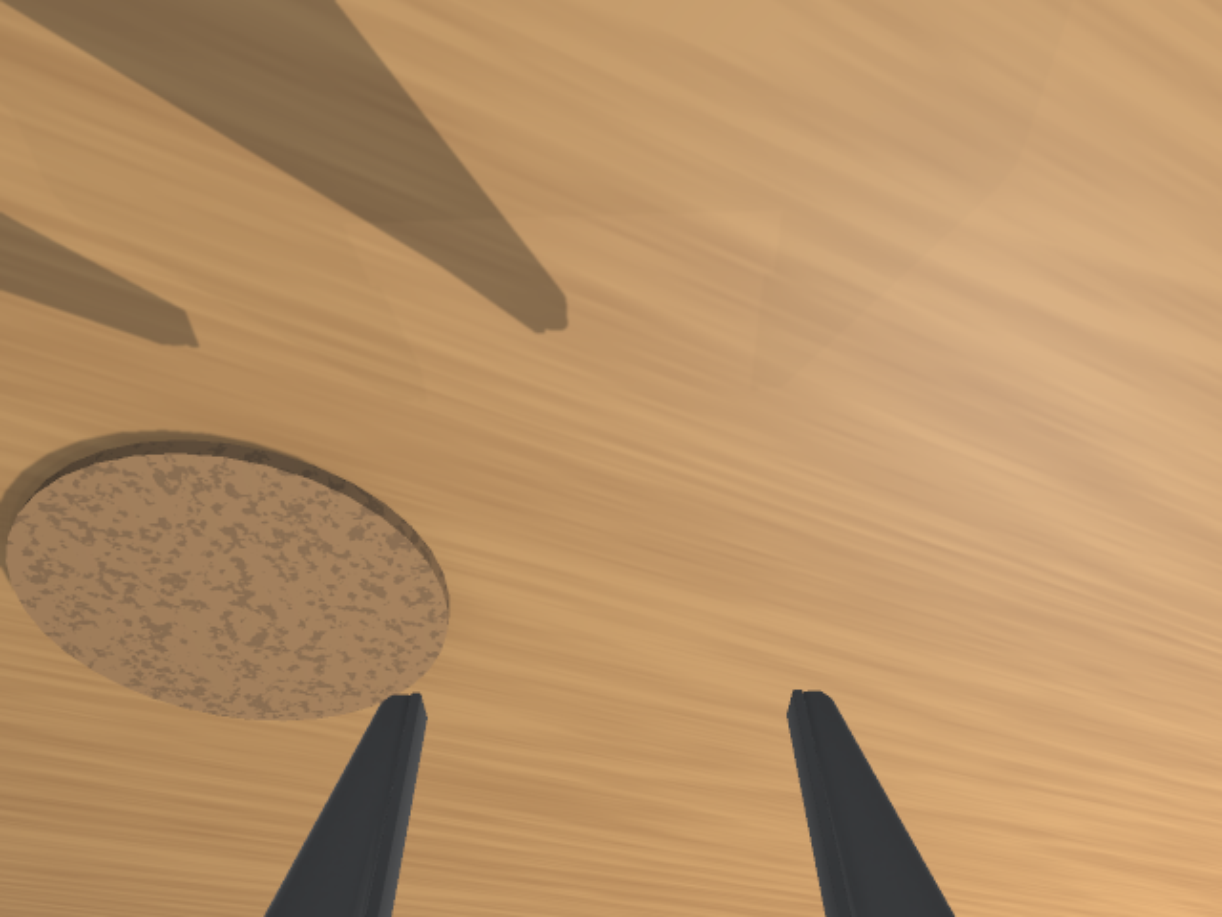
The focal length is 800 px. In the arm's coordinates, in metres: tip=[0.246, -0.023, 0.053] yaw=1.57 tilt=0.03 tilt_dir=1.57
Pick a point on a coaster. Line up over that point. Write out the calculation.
Coaster: at (230, 581)
Going straight down, the gripper lands at: (597, 468)
Error right in the image ≈ -0.080 m
Error up in the image ≈ -0.027 m
Image right, in the arm's axes = (cos(yaw), sin(yaw)) = (cos(1.57), sin(1.57)) = (0.001, 1.000)
Image up, in the arm's axes = (-sin(yaw), cos(yaw)) = (-1.000, 0.001)
Move = error right × image right + error up × image up = -0.080 × (0.001, 1.000) + (-0.027) × (-1.000, 0.001) = (0.027, -0.080) m
Goal = tip + move = (0.246, -0.023) + (0.027, -0.080) = (0.273, -0.103) m
Length of the move = √(0.027² + (-0.080)²) = 0.084 m
Lined up before moving (within 0.02 m)? 0.084 ≥ 0.02, so no
